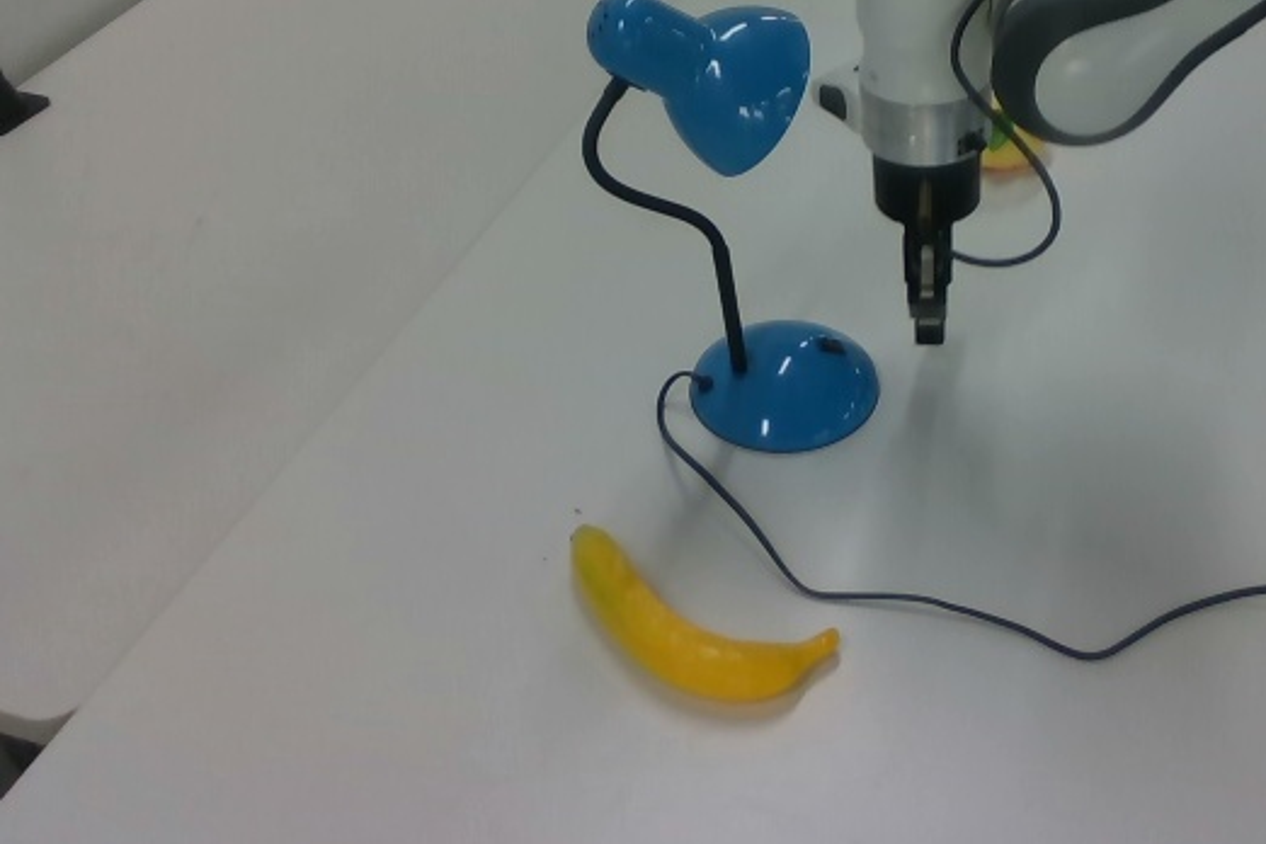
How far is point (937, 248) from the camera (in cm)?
99.9
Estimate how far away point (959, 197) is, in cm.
98.2
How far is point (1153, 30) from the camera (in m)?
0.807
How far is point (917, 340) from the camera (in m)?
1.092
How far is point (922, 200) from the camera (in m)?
0.978
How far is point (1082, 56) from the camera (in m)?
0.809
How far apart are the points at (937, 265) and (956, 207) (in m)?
0.044
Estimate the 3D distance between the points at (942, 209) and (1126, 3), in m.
0.222
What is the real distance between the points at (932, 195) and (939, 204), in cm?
0.9
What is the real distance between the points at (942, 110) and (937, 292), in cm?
13.5
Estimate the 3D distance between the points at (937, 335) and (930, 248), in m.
0.099
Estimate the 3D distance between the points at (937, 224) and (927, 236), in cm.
1.1
